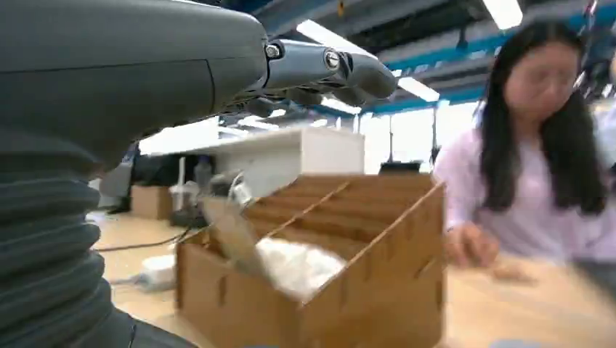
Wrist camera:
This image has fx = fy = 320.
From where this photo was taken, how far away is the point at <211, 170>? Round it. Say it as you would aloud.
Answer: Forty-five inches
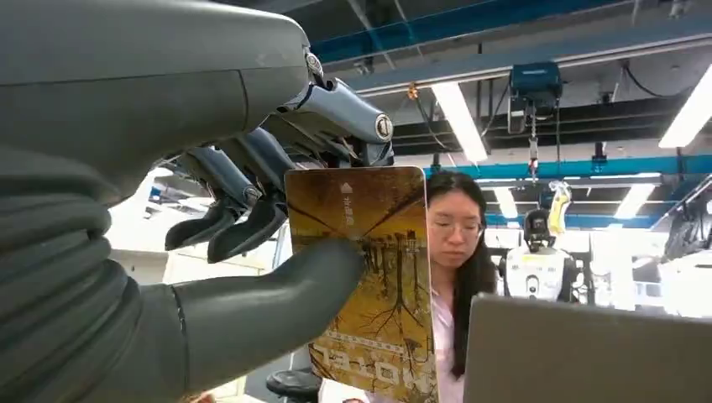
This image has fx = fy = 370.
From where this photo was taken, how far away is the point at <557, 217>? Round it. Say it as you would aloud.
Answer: Seventy-one inches
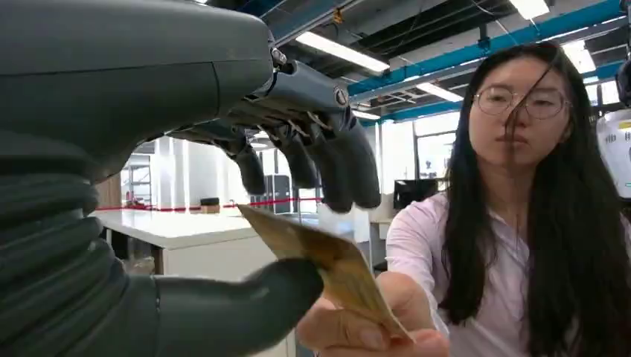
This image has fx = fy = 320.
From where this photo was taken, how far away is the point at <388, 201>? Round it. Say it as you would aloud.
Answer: One hundred eleven inches
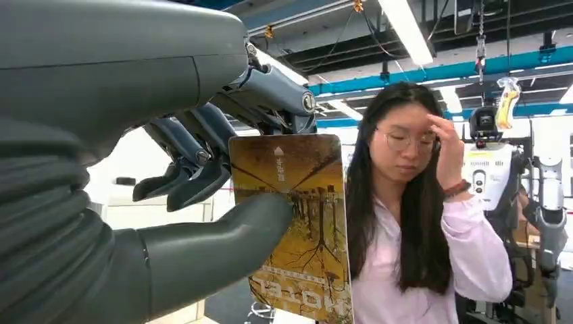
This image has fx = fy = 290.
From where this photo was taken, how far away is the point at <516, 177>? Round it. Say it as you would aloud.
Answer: Fifty-seven inches
